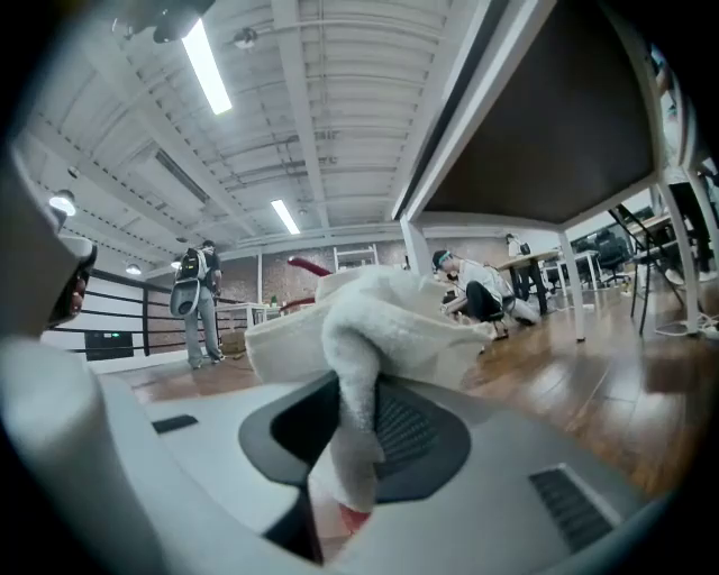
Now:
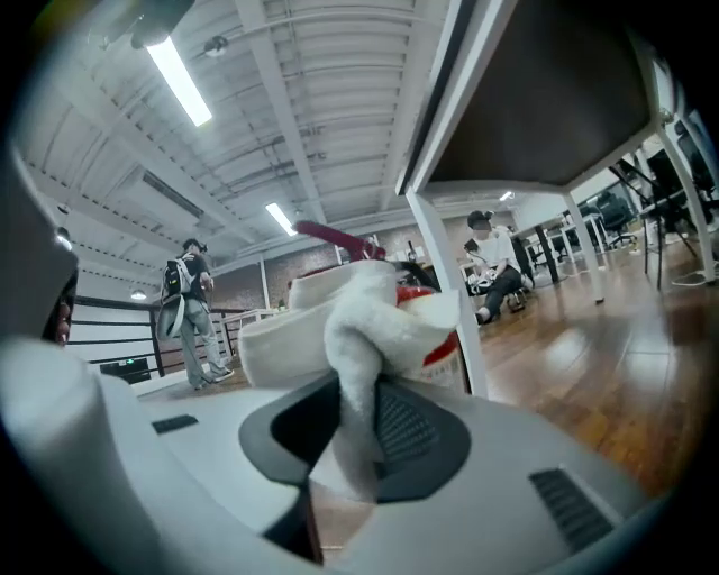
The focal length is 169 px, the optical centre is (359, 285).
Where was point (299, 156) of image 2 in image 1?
[311, 157]
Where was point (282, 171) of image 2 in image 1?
[292, 169]
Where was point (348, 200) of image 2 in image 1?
[353, 207]
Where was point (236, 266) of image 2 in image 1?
[234, 256]
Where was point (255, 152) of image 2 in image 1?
[269, 147]
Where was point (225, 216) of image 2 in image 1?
[230, 205]
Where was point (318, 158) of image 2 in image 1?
[329, 162]
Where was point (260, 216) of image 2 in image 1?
[264, 210]
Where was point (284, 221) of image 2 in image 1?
[288, 219]
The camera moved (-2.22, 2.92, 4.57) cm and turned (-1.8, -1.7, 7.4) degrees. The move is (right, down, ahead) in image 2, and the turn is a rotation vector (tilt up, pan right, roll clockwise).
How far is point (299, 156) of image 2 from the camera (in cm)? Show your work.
Same point in image 1: (311, 157)
Lens distortion: too large to triangulate
Estimated depth ≈ 191.8 cm
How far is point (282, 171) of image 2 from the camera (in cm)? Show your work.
Same point in image 1: (292, 169)
Lens distortion: too large to triangulate
Estimated depth ≈ 236.6 cm
